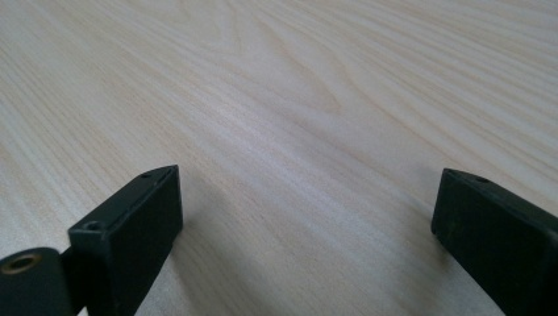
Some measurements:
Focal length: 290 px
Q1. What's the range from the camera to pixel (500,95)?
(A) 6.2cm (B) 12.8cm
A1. B

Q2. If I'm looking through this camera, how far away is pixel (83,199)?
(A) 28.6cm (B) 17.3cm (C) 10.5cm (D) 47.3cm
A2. C

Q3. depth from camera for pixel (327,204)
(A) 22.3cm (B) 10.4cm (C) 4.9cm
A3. B

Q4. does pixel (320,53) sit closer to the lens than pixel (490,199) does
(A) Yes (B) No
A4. B

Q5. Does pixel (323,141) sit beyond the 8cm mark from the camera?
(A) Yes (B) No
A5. A

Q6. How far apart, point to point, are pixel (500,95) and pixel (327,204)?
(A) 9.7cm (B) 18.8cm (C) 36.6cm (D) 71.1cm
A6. A

